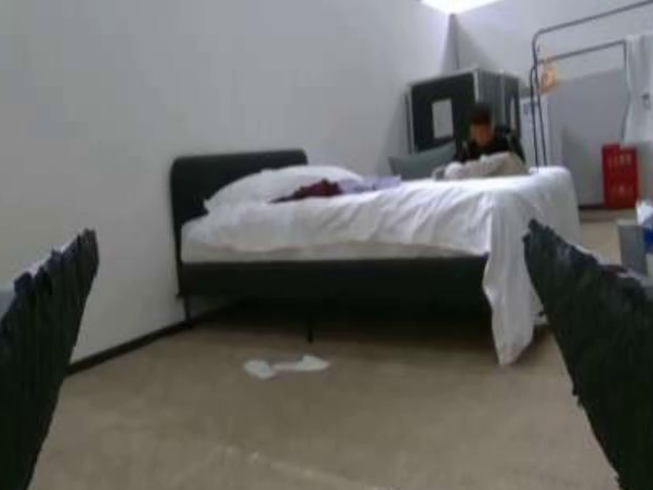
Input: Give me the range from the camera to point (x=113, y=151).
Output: about 288.7 centimetres
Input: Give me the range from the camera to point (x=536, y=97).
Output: about 477.2 centimetres
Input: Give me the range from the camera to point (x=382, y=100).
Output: about 550.2 centimetres
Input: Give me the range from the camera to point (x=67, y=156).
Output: about 265.5 centimetres
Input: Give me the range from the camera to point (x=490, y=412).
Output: about 175.9 centimetres
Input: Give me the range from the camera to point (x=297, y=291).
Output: about 273.8 centimetres
